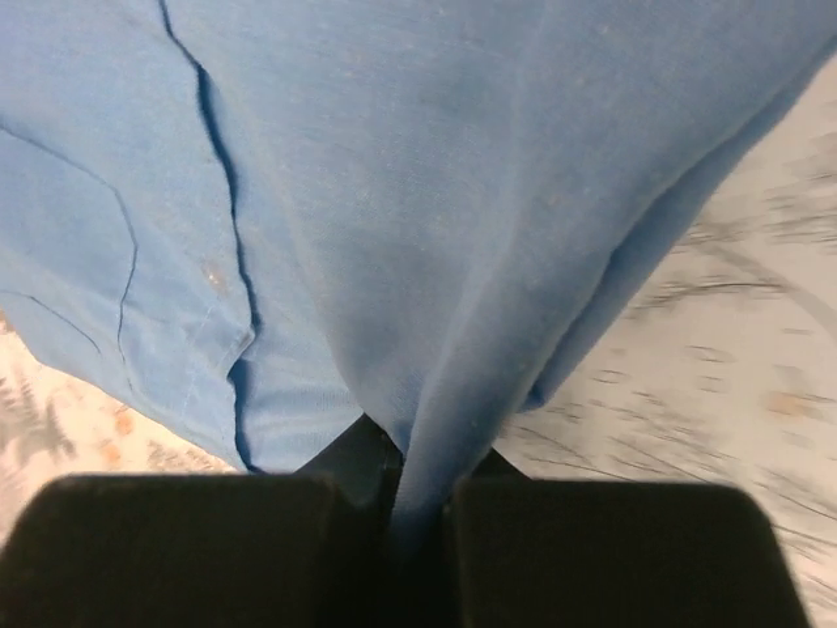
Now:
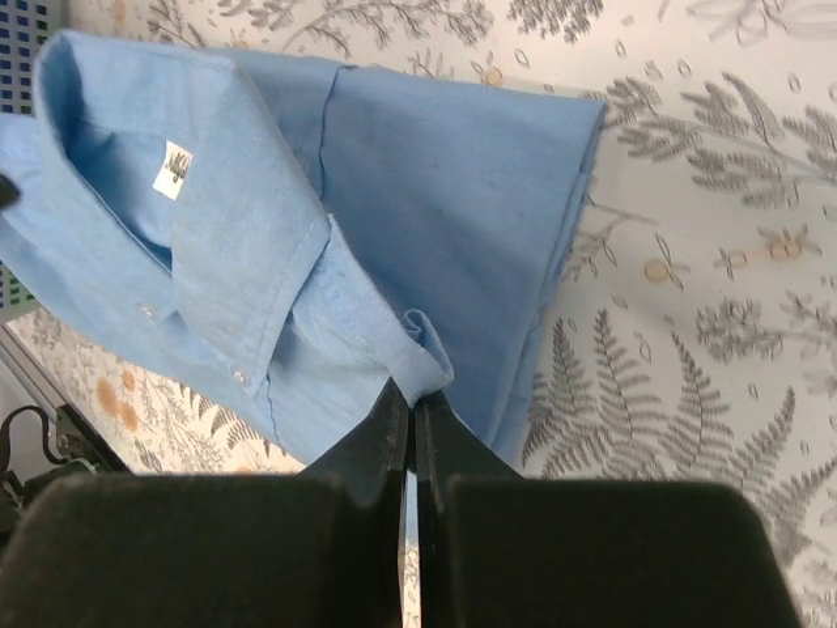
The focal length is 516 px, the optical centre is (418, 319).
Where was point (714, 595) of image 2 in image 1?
on the gripper
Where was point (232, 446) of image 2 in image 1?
[26, 465]
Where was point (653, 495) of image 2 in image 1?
on the gripper
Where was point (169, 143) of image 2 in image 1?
out of view
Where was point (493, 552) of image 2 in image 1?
on the gripper
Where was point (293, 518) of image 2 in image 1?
on the gripper
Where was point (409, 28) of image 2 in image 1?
out of view
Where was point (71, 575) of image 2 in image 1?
on the gripper
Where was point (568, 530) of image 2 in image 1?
on the gripper
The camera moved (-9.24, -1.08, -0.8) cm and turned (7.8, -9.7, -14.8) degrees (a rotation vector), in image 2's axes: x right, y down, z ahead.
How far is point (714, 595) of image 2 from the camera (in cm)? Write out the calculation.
Same point in image 1: it moves with the camera, so can't triangulate
Estimated depth ≈ 2.9 cm
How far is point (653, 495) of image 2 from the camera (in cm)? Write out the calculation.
Same point in image 1: it moves with the camera, so can't triangulate
Estimated depth ≈ 3.3 cm
